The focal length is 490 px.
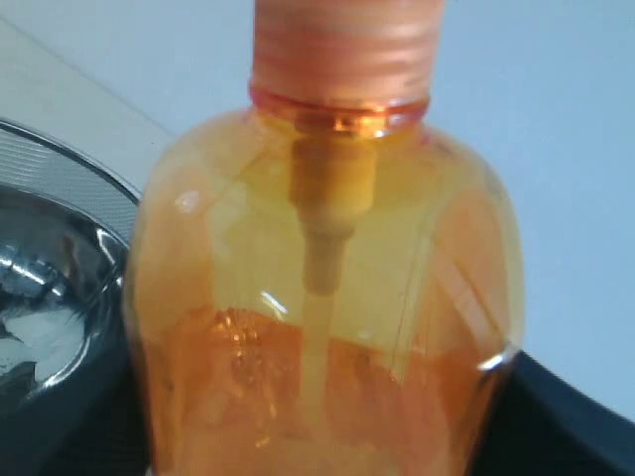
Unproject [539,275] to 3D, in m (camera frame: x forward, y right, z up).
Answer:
(0.461, 0.208, -0.053)

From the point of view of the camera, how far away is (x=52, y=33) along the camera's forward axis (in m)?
0.558

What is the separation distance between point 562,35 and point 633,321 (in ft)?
0.859

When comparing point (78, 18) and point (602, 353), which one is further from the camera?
point (78, 18)

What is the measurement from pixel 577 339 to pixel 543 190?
0.152 m

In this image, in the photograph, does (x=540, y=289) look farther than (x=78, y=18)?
No

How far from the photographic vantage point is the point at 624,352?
0.459 metres

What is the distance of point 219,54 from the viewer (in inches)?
19.49

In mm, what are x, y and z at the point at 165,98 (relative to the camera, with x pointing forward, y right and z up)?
(534, -164, 130)

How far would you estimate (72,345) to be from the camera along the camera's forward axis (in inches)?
8.51

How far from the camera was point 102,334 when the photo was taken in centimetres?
21.7

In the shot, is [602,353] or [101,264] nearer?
[101,264]

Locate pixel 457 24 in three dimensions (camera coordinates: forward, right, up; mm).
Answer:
(414, 119, 163)

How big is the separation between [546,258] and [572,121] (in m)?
0.125

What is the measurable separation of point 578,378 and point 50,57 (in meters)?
0.655

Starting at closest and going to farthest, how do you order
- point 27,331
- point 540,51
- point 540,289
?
1. point 27,331
2. point 540,51
3. point 540,289

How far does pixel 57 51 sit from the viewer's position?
1.850ft

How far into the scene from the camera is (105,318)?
221 millimetres

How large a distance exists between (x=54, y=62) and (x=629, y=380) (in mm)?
678

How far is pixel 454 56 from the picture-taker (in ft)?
1.388

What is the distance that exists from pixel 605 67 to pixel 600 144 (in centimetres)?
6.1

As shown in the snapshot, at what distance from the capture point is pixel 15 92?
0.461 metres

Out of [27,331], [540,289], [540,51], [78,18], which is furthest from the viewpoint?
[78,18]
